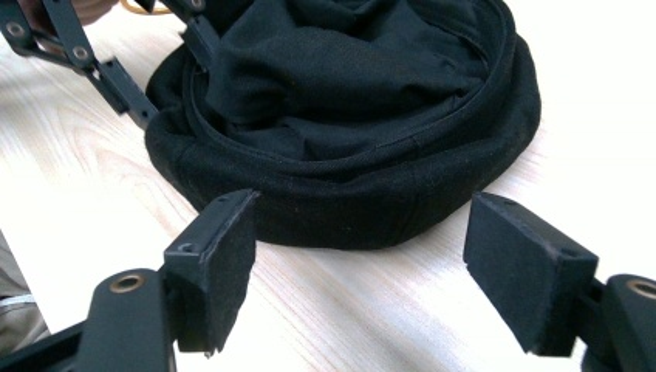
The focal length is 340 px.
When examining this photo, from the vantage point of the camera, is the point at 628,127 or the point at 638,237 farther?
the point at 628,127

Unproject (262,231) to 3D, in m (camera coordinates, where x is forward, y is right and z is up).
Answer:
(0.163, -0.032, -0.022)

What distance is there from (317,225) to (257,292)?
44 mm

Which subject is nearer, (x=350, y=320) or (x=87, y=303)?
(x=350, y=320)

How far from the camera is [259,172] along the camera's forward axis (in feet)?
0.455

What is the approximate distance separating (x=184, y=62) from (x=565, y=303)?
0.208 m

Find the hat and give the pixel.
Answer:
(348,117)

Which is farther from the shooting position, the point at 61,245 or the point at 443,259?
the point at 61,245

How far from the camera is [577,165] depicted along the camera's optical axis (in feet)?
0.554

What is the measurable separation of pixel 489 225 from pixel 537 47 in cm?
20.2

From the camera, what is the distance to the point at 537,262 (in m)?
0.070

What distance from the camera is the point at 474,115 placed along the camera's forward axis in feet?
0.459

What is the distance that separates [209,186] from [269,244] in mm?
44

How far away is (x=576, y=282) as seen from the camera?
6.6 cm

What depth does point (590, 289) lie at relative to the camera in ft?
0.217

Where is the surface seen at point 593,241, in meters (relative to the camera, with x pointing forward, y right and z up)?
(0.146, 0.116, -0.024)

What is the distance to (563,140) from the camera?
0.179 metres

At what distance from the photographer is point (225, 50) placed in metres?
0.161
